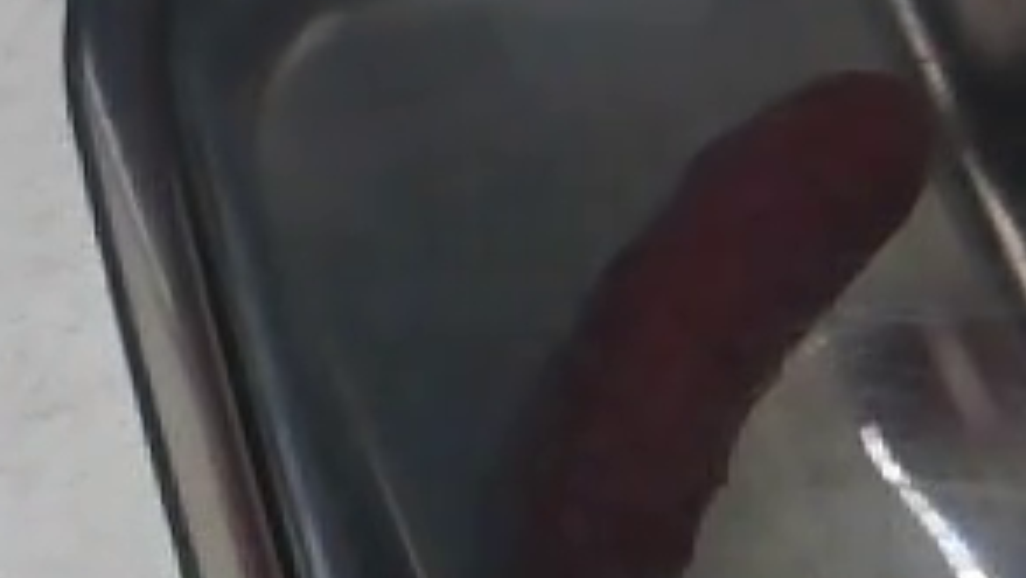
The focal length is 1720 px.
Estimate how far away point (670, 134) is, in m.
0.251
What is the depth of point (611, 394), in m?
0.236
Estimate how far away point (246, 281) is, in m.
0.246
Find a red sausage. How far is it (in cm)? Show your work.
Pixel: (789, 204)
Edges: (594, 297), (758, 398)
Span in the image = sqrt((758 - 594)^2 + (398 - 297)^2) = 193 px
True span: about 2.7 cm
Depth = focal length * true span / span in the image = 1720 * 2.7 / 193 = 24.1 cm
